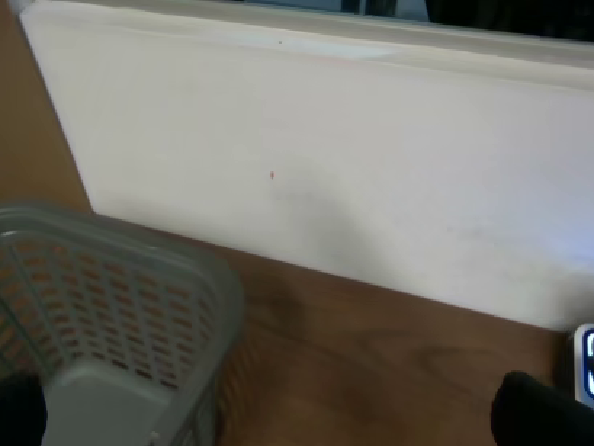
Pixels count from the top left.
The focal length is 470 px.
From the viewpoint of this photo, the surface at (61,179) is 72.6cm away.
Of the two, the surface at (182,128) and the surface at (397,15), the one nearest the camera is the surface at (397,15).
The surface at (48,247) appears at a camera distance of 46.3cm.
Measured point to point, the surface at (66,144) and the surface at (182,128) are 21.7cm apart.
By my estimate, the surface at (29,103) is 63.6cm from the camera.
Relative to the camera, the surface at (487,208) sits at a depth of 59.1cm.
The vector from the surface at (487,208) to the surface at (61,179) has a length of 62.3cm.
In this image, the depth of the surface at (66,144) is roughly 72.2cm.
